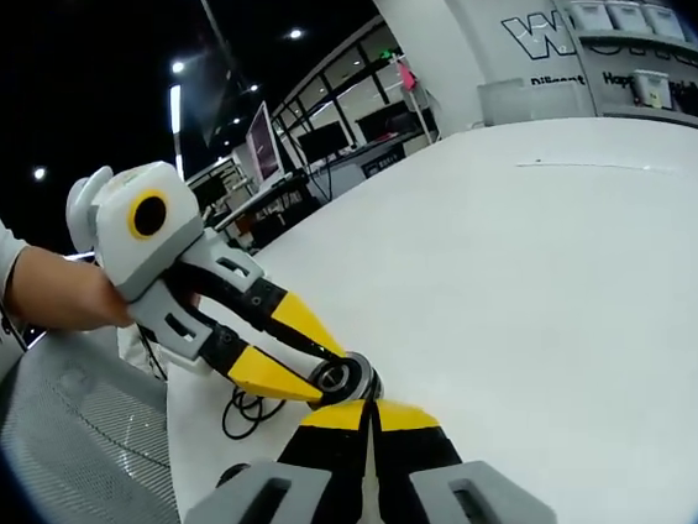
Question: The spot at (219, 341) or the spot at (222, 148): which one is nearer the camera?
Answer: spot at (219, 341)

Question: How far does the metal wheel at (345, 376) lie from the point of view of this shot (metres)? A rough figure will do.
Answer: 0.13

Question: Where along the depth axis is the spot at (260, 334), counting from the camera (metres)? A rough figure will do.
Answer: 0.26

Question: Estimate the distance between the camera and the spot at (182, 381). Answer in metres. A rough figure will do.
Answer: 0.25

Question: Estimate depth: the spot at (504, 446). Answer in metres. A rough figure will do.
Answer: 0.07

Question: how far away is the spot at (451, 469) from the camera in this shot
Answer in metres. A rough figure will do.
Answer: 0.05

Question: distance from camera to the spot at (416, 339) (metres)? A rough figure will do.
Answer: 0.15

